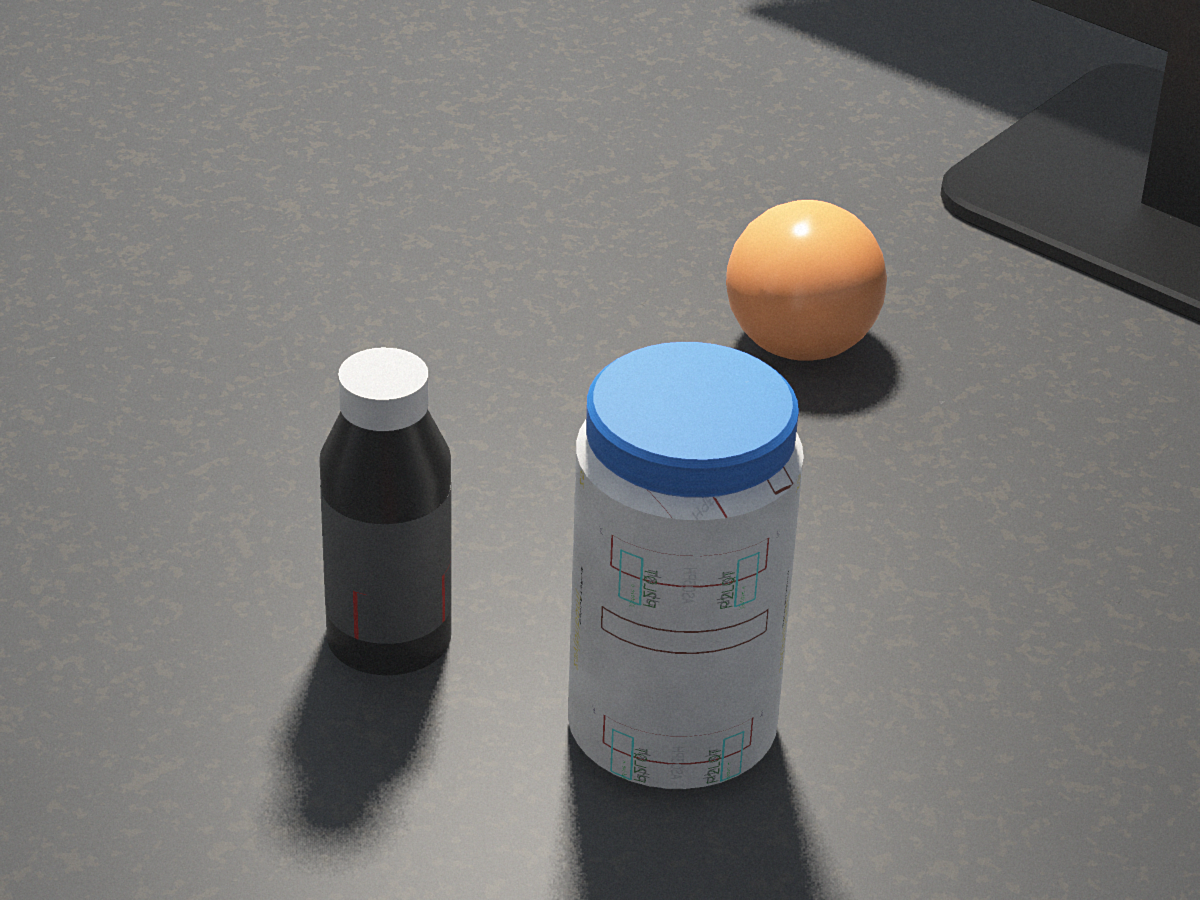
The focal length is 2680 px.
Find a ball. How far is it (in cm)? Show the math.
Location: (806, 280)
Opposite edges: (750, 337), (862, 224)
Apparent span = sqrt((862 - 750)^2 + (337 - 224)^2) = 159 px
Actual span: about 6.4 cm
Depth = focal length * actual span / apparent span = 2680 * 6.4 / 159 = 107.9 cm
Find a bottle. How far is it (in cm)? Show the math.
Location: (386, 518)
Opposite edges: (321, 512), (450, 510)
Apparent span = sqrt((450 - 321)^2 + (512 - 510)^2) = 129 px
Actual span: about 4.4 cm
Depth = focal length * actual span / apparent span = 2680 * 4.4 / 129 = 91.4 cm
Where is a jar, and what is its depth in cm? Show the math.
Location: (682, 563)
Opposite edges: (678, 788), (693, 342)
Apparent span = sqrt((693 - 678)^2 + (788 - 342)^2) = 446 px
Actual span: about 15.2 cm
Depth = focal length * actual span / apparent span = 2680 * 15.2 / 446 = 91.3 cm
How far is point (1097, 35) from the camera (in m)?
1.349
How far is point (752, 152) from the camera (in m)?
1.247
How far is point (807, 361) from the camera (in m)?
1.114
